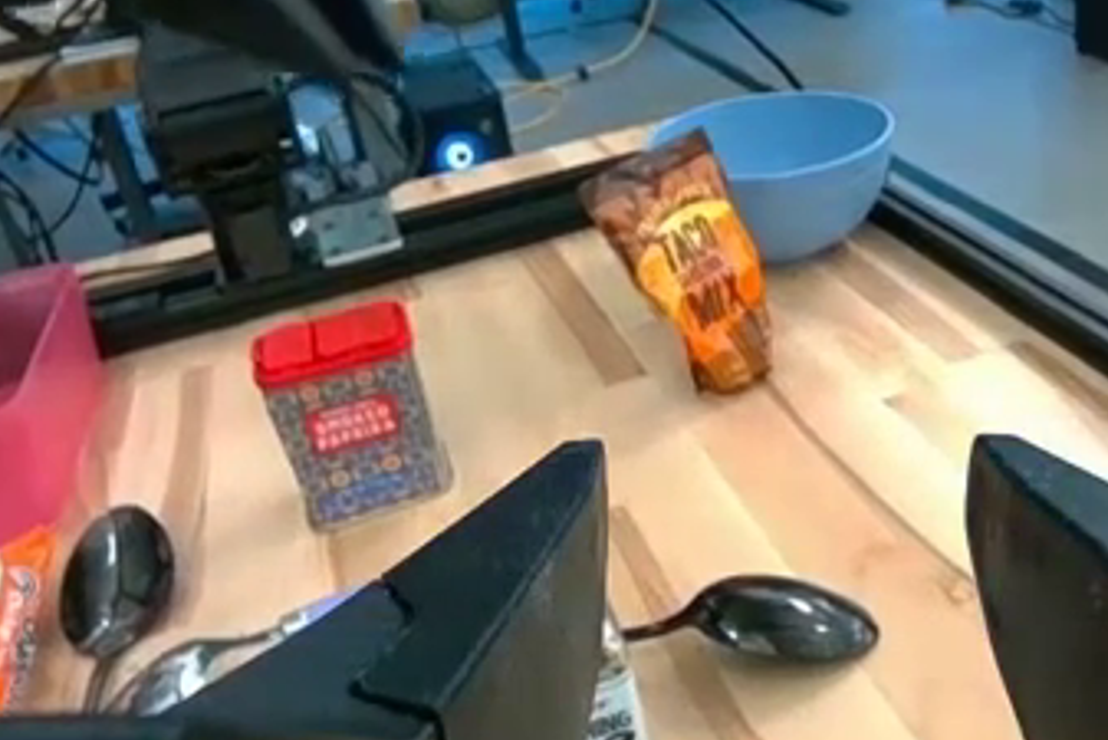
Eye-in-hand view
From the look of it, the orange snack packet at (659, 202) is 51.0 centimeters from the camera.
Taking its longest dimension, the orange snack packet at (659, 202) measures about 12.2 centimeters.
The distance of the black spoon at (116, 573) from the orange snack packet at (659, 202) is about 27.8 centimeters.
Relative to the camera, the black spoon at (116, 573) sits at a depth of 42.5 centimeters.
Tip to tip, the small red spice tin at (337, 373) measures about 8.8 centimeters.
